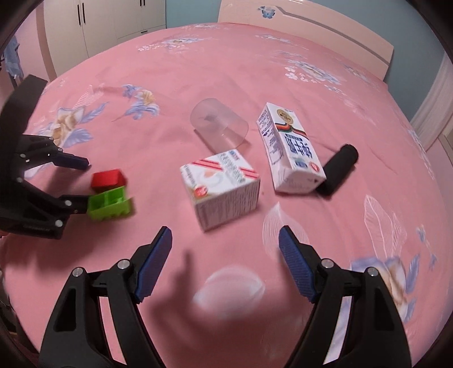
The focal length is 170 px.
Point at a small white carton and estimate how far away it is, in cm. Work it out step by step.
Location: (222, 186)
Opposite edges: (191, 199), (257, 174)
Apparent size = sqrt((257 - 191)^2 + (199 - 174)^2) = 71 px
Physical size: about 5.4 cm
Depth = focal length * physical size / apparent size = 170 * 5.4 / 71 = 12.9 cm
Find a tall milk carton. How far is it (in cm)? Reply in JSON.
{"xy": [288, 149], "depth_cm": 16.7}
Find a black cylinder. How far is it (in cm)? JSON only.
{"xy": [338, 168], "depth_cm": 18.1}
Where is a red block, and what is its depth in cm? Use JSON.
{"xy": [107, 178], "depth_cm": 15.5}
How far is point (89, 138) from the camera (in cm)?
20.1
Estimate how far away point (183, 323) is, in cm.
10.4
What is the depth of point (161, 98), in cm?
25.2
